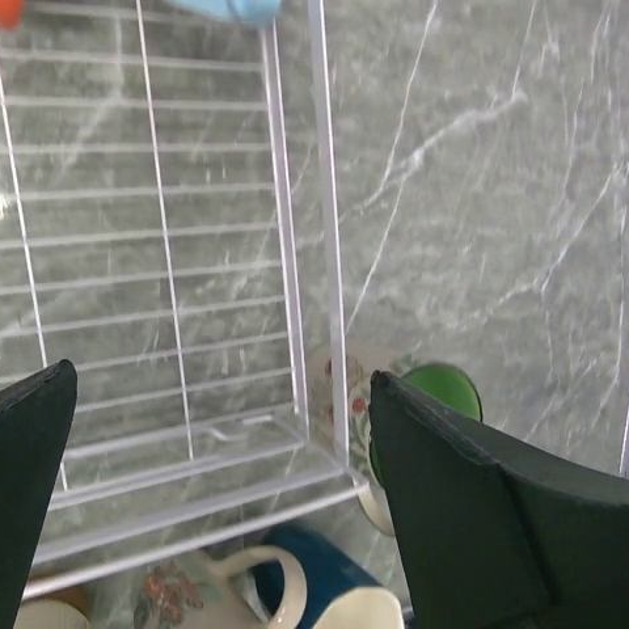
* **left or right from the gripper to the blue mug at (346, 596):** right
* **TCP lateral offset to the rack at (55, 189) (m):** 0.122 to the left
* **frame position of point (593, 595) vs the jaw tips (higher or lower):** lower
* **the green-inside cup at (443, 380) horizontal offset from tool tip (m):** 0.148 to the right
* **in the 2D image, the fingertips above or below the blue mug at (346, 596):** above
